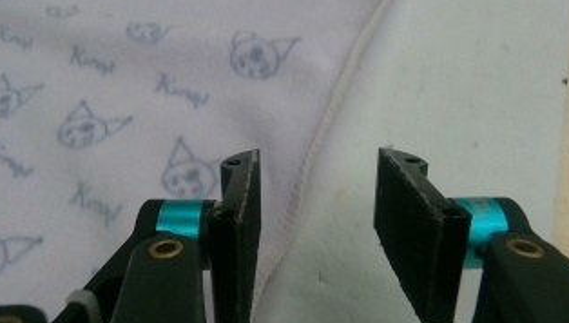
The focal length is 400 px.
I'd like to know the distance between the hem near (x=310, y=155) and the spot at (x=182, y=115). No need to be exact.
approx. 0.06 m
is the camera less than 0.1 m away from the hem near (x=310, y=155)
no
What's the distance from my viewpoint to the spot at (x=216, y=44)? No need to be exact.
approx. 0.19 m
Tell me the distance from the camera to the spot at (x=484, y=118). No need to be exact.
approx. 0.15 m
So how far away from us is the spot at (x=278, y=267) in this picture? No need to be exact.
approx. 0.13 m
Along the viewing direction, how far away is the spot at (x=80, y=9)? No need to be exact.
approx. 0.21 m
